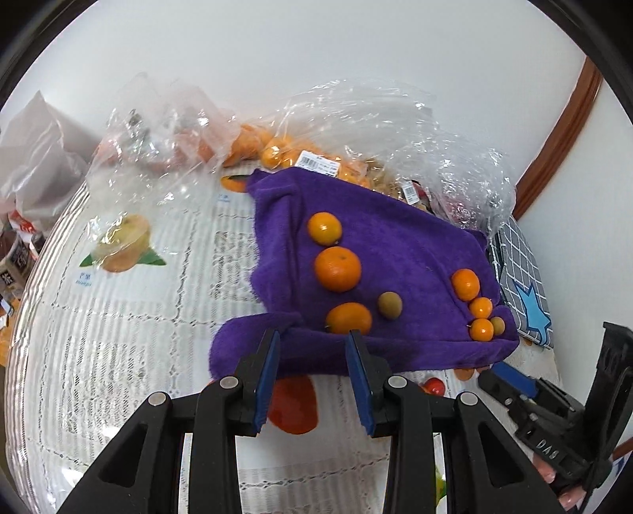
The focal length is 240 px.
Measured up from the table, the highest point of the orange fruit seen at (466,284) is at 1.7 in.
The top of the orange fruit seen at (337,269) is 1.4 in above the table.
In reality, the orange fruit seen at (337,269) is 1.6 in wide.
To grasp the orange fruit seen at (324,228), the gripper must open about 1.4 in.
